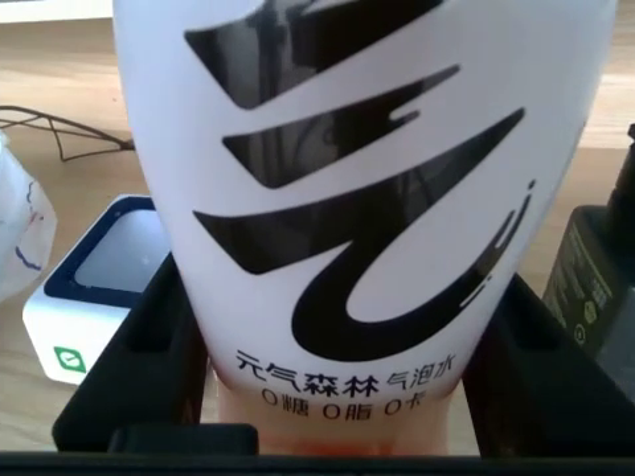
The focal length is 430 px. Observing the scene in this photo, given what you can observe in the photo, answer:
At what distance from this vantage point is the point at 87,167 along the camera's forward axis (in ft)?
1.667

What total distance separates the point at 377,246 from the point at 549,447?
0.133ft

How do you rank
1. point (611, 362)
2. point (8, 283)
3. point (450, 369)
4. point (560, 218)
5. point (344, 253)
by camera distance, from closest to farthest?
1. point (344, 253)
2. point (450, 369)
3. point (611, 362)
4. point (8, 283)
5. point (560, 218)

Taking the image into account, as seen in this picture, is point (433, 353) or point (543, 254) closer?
point (433, 353)

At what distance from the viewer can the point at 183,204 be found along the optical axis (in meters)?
0.063

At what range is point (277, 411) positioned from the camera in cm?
8.3

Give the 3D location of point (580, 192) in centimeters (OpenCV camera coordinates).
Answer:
(23.4, -4.1, 39.6)

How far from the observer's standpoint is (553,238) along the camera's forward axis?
0.345 metres

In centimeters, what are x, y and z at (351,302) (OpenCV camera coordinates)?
(0.5, 1.0, 6.6)

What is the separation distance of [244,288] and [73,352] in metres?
0.197

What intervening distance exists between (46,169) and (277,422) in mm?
547

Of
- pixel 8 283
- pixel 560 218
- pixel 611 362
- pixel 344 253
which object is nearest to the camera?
pixel 344 253

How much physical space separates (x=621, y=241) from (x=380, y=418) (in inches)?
5.36

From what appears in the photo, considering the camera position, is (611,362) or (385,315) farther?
(611,362)

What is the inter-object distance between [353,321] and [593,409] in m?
0.041

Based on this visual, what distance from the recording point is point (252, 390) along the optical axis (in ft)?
0.272

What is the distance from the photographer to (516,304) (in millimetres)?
94

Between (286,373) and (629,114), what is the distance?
0.490 metres

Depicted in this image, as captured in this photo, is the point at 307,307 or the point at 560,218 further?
the point at 560,218

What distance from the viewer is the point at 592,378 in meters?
0.076

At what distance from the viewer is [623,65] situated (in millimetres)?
407

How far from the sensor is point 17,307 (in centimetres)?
30.4

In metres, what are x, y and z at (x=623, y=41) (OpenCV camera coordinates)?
(0.272, -0.175, 0.396)
